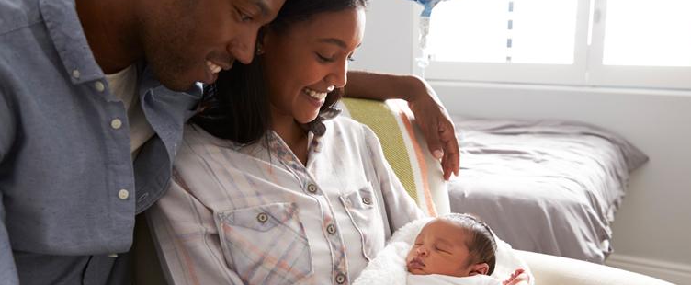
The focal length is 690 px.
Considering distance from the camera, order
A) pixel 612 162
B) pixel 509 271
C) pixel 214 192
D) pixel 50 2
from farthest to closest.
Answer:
pixel 612 162
pixel 509 271
pixel 214 192
pixel 50 2

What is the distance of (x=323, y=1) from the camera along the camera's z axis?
1.19m

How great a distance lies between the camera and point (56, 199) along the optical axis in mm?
946

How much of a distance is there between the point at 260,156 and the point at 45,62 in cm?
45

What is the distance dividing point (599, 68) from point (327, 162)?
2425mm

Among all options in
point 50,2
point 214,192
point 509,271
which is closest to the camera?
point 50,2

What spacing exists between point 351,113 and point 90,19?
721mm

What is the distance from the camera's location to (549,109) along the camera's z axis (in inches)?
136

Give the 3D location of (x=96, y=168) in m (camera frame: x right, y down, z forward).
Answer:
(-0.35, 0.04, 0.98)

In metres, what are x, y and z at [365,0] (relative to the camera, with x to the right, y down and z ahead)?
(0.04, -0.26, 1.27)

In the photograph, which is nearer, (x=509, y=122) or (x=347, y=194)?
(x=347, y=194)

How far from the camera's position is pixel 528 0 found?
3534 millimetres

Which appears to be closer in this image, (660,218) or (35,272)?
(35,272)

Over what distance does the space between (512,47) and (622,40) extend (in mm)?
551

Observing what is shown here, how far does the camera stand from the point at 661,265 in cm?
318

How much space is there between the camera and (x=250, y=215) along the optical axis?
3.88 feet

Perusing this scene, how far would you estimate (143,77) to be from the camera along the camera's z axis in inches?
43.7

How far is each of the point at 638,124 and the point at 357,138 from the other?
7.27 feet

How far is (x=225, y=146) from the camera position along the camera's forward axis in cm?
124

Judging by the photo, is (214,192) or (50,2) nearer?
(50,2)

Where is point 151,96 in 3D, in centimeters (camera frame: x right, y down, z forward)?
(-32, -8, 112)

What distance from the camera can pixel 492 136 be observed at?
3.22 metres

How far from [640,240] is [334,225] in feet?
8.00
